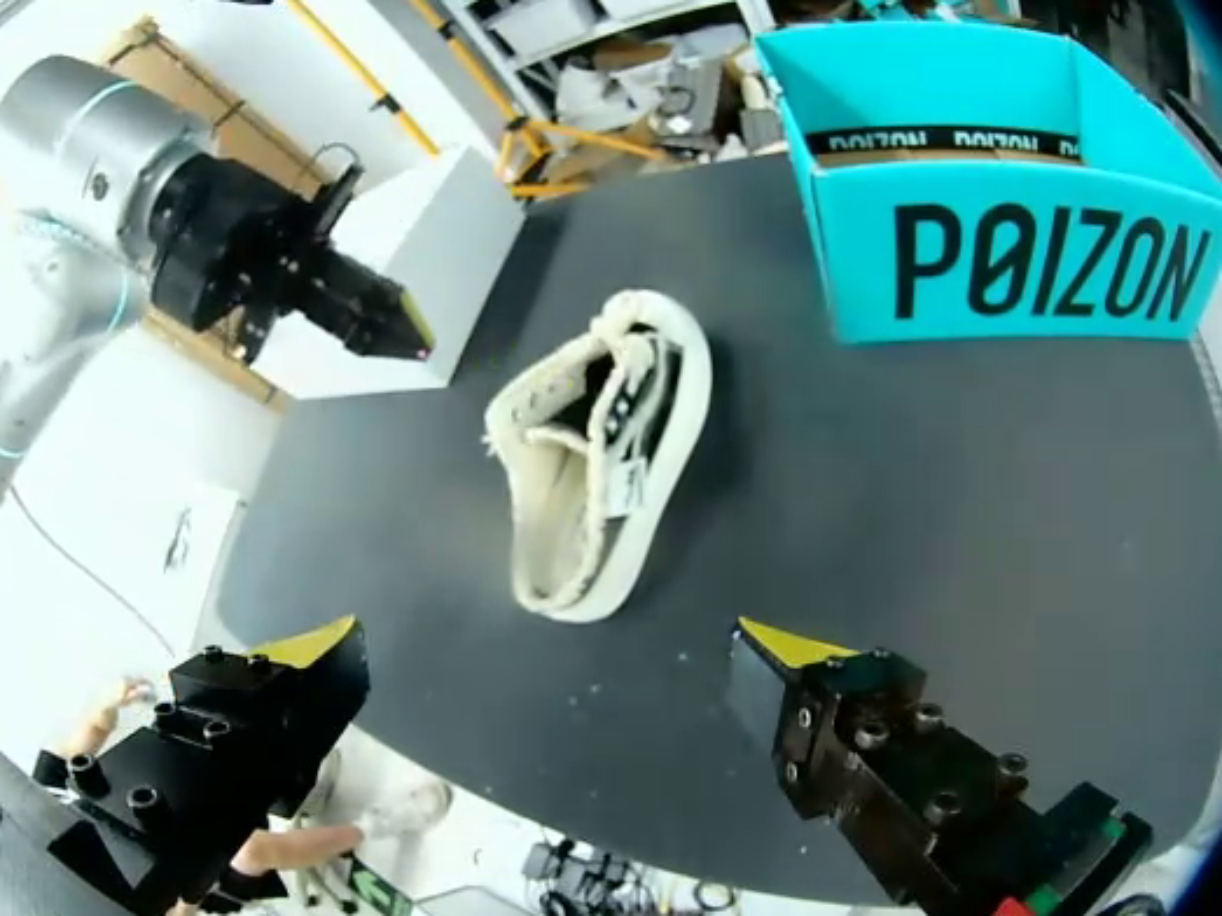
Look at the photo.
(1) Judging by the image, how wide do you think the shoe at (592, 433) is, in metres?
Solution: About 0.136 metres.
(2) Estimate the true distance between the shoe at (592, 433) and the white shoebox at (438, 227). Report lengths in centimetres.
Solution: About 36.4 centimetres.
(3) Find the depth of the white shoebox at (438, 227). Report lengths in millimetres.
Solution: About 509 millimetres.
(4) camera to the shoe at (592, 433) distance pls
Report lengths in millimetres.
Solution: About 286 millimetres.
